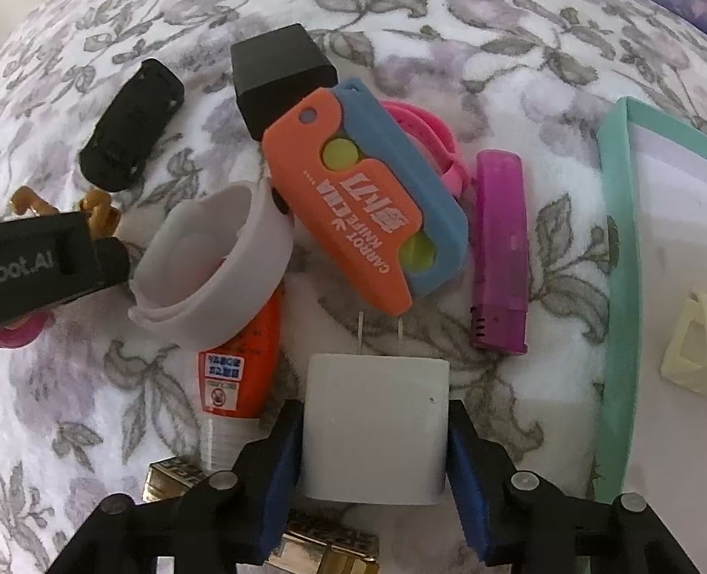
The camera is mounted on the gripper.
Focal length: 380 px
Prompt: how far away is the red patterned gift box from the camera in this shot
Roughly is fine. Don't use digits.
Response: can't see any red patterned gift box

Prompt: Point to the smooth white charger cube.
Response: (374,427)

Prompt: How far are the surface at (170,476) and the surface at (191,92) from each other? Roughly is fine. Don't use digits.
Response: nineteen centimetres

